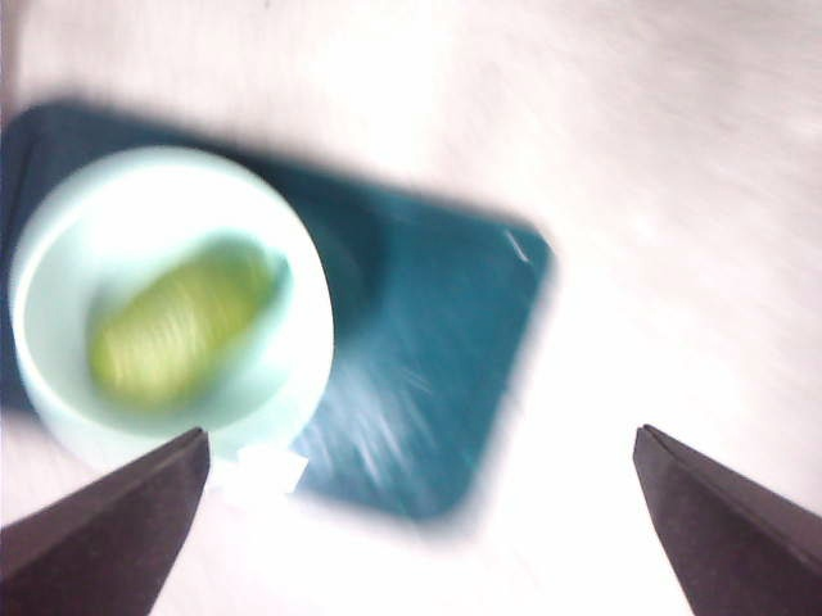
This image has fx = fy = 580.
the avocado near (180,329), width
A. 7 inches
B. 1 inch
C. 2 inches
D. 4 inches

C

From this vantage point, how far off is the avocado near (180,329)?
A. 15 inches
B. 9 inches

B

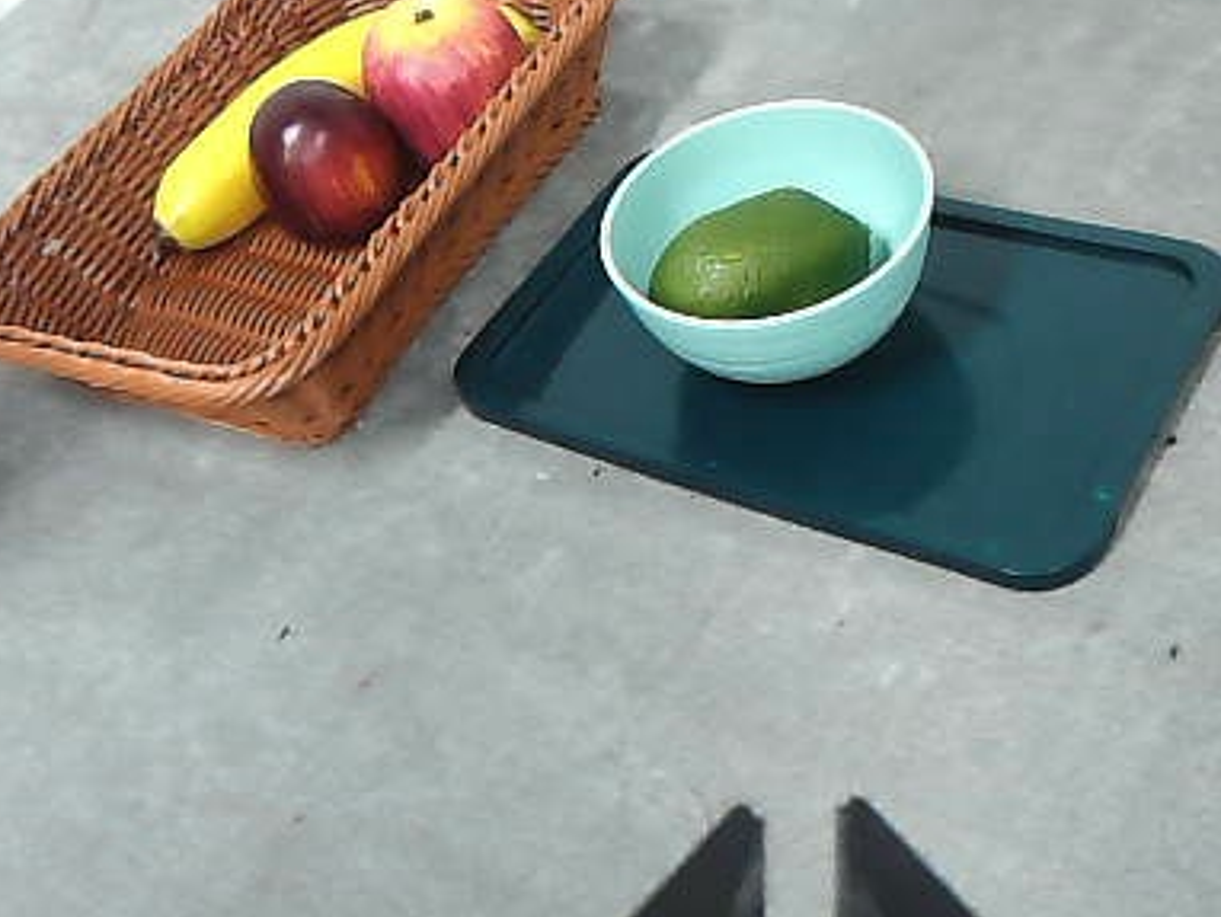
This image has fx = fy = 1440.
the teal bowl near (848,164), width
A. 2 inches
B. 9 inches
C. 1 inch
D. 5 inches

D

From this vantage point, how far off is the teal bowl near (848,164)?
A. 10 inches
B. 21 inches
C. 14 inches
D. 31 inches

B

